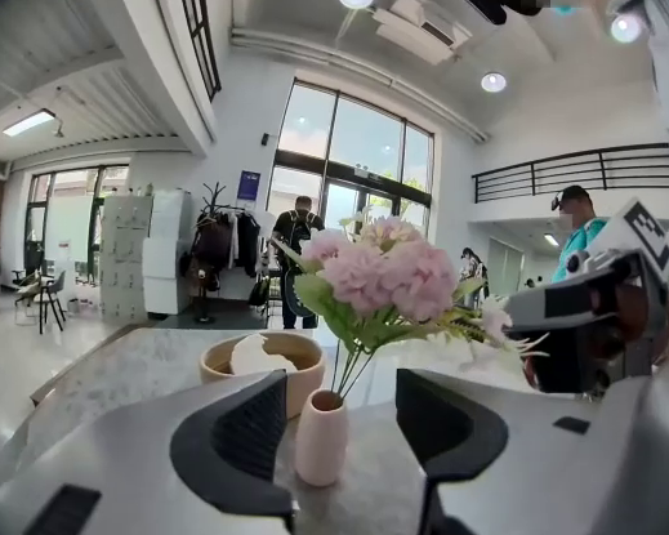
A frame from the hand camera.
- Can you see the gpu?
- No
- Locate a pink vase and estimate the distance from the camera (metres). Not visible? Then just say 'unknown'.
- column 320, row 437, 0.14 m
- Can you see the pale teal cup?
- No
